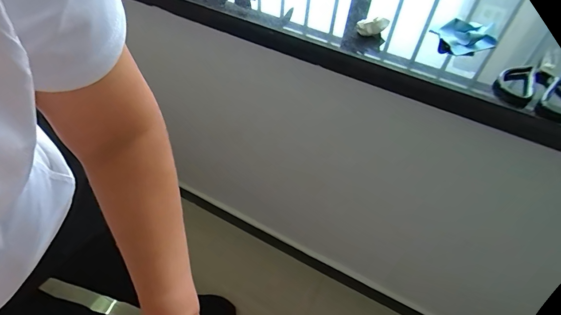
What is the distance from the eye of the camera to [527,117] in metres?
0.441

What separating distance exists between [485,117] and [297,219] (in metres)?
0.731

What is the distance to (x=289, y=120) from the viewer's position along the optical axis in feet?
2.715

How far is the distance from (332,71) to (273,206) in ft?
2.202

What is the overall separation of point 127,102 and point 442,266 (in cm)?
93.4

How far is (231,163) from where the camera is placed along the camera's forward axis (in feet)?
3.621

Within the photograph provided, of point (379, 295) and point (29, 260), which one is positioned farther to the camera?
point (379, 295)

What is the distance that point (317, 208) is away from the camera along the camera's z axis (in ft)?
3.392

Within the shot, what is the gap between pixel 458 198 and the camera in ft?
2.342

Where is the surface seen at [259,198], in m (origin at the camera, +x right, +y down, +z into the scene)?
(-0.076, 0.146, 1.147)

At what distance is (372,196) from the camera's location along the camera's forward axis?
0.879 meters

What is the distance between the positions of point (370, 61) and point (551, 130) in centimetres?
26.5

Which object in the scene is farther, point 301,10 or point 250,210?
point 301,10

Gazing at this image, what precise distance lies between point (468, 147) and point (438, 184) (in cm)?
17.6

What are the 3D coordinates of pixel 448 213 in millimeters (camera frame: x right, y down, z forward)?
(404, 136, 780)

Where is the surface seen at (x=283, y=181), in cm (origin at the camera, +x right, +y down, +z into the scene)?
(1.1, 7.5, 102.8)

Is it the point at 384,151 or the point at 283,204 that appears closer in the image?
the point at 384,151

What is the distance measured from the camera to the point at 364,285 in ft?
3.656

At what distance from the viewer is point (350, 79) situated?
0.541 m

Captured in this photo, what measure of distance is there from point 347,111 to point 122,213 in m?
0.481

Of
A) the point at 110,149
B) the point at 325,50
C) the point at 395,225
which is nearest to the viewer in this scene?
the point at 110,149

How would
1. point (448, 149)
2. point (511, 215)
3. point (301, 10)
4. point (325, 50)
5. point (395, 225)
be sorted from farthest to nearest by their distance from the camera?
point (301, 10), point (395, 225), point (511, 215), point (448, 149), point (325, 50)

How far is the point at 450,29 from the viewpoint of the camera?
0.558m
